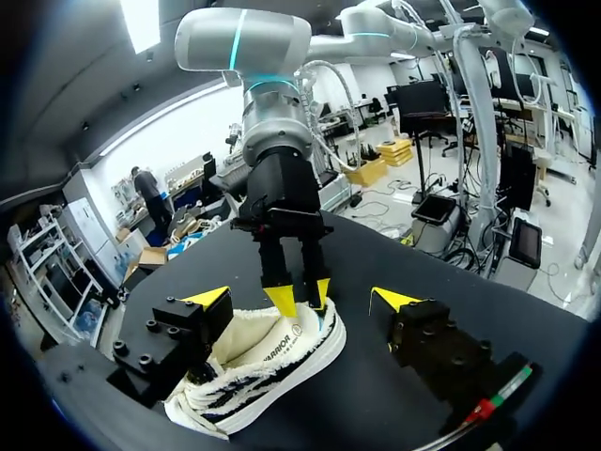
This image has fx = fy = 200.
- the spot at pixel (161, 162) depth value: 3.6 meters
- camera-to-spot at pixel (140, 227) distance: 3.4 meters
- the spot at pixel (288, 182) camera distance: 0.2 meters
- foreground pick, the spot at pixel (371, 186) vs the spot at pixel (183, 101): The spot at pixel (371, 186)
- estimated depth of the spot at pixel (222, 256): 0.5 meters
